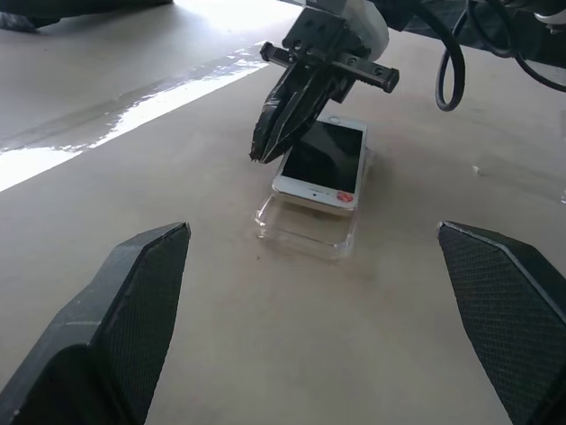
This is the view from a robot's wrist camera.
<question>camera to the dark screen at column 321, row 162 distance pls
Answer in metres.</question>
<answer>0.24 metres.</answer>
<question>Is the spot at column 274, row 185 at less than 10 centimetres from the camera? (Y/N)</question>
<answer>N.</answer>
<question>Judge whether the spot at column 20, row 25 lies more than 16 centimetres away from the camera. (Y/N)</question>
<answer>Y.</answer>
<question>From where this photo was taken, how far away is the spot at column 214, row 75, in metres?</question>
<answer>0.37 metres.</answer>
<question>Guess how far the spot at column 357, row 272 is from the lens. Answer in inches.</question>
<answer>8 inches.</answer>
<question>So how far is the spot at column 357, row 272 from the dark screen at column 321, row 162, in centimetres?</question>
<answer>8 centimetres.</answer>
